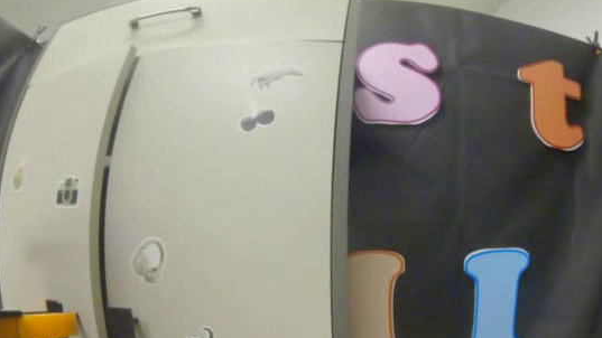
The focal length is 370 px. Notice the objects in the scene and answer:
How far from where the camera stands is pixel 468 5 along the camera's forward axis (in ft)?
7.005

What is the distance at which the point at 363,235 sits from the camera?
69.0cm

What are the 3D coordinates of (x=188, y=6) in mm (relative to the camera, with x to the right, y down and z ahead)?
(-182, -275, 468)

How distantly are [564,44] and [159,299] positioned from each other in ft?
3.676

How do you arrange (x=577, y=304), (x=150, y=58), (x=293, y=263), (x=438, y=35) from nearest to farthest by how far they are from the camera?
(x=293, y=263), (x=150, y=58), (x=577, y=304), (x=438, y=35)

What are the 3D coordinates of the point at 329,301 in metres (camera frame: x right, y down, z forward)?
(0.025, 0.157, 0.353)

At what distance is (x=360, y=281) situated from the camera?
67.3 centimetres

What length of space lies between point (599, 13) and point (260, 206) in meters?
1.704

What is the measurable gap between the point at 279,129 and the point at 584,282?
752 millimetres

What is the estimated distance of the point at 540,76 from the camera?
712mm

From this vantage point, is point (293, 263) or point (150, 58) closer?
point (293, 263)

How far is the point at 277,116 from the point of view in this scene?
0.405 m

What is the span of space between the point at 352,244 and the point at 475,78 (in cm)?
51.0

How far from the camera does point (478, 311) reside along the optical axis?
0.637m

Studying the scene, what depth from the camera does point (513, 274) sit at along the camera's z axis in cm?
63.4

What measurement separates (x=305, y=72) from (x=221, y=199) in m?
0.188

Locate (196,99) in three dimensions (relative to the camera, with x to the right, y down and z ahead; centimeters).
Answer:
(-13.0, -9.9, 42.3)

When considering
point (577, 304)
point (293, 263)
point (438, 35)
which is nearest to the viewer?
point (293, 263)

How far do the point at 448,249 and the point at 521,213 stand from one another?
19.1cm

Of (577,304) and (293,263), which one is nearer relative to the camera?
(293,263)

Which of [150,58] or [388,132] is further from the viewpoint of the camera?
[388,132]

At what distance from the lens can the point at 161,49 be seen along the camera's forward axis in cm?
44.9

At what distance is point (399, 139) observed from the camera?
0.726m
